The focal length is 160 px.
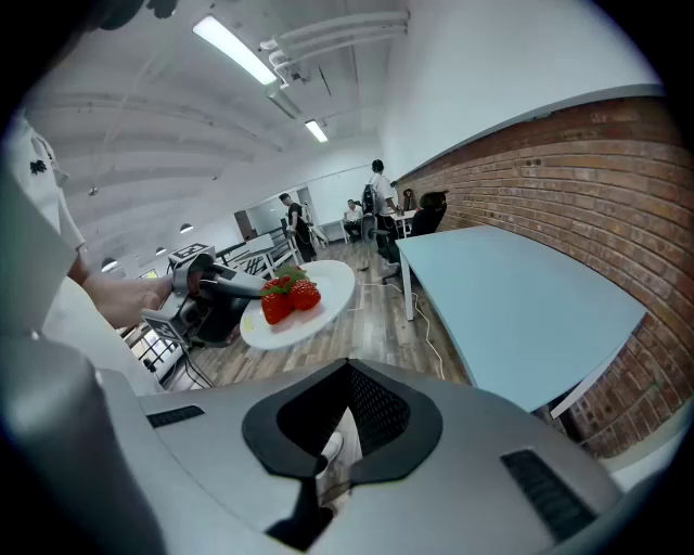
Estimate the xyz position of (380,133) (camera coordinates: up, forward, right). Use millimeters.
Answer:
(3674, 3367, 774)

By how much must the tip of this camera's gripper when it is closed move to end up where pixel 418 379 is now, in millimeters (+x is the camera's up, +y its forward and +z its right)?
(-2, -31, 43)

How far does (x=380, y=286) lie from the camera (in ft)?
6.99

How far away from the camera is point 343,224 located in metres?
4.58

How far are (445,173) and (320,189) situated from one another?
3905 millimetres

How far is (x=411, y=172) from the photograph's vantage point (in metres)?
2.46

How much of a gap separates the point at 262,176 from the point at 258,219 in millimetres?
1396

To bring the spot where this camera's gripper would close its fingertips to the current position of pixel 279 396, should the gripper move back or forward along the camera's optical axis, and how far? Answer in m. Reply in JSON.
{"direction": "back", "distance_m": 0.045}

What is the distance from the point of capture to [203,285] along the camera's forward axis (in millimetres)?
186

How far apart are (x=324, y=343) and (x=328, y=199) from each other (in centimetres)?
438.0

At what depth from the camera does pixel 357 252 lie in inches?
147.91

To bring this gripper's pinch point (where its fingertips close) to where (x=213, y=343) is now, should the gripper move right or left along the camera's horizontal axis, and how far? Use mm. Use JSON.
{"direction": "left", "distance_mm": 182}

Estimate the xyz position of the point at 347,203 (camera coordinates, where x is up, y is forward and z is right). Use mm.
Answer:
(2212, 4629, -65)

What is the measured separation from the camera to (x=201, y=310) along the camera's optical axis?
186mm

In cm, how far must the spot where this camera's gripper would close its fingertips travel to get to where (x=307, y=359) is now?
142.9

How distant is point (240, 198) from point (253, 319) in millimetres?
5784

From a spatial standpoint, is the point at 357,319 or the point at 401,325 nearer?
the point at 401,325

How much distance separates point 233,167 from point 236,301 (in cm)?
577.3

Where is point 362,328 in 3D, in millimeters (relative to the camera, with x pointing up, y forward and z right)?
(-491, 1522, 124)

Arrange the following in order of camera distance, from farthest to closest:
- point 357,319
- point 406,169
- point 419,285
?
1. point 406,169
2. point 419,285
3. point 357,319

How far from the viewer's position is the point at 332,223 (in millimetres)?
4968

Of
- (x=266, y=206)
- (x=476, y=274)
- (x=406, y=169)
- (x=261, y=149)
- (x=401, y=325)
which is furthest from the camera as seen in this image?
(x=266, y=206)

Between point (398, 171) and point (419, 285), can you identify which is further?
point (398, 171)

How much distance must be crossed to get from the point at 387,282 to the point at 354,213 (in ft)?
9.28

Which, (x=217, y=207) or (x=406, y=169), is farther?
(x=217, y=207)

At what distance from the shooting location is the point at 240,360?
1411mm

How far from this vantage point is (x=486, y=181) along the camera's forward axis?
0.92 m
